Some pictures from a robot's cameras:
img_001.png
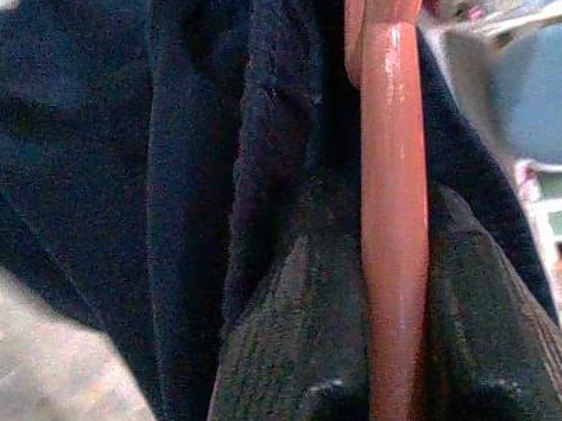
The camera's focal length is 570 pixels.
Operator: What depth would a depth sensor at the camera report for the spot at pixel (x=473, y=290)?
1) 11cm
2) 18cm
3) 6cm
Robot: 3)
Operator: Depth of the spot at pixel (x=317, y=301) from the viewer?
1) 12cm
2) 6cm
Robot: 2)
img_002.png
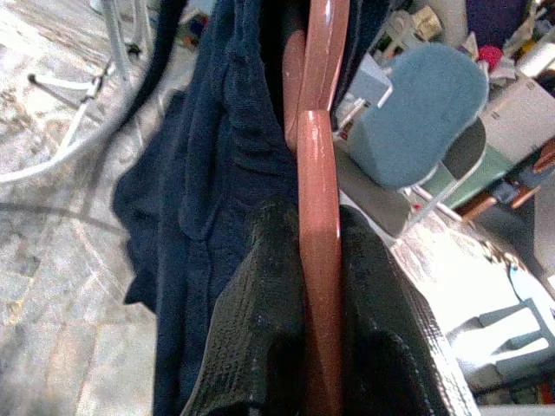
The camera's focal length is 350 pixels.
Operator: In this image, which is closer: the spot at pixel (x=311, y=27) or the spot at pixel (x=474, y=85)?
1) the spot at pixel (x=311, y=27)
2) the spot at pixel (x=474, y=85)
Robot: 1)
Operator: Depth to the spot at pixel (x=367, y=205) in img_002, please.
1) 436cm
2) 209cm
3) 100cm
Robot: 3)
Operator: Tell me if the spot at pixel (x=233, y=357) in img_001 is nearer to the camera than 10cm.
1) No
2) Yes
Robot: 2)
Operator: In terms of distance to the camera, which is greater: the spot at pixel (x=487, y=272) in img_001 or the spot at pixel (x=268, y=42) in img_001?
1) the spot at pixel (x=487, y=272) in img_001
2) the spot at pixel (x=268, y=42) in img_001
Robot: 2)
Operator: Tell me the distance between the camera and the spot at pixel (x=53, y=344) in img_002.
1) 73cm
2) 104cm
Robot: 1)
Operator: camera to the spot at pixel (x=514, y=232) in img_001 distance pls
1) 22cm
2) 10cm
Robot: 2)
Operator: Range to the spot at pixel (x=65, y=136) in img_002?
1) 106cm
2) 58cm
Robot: 1)
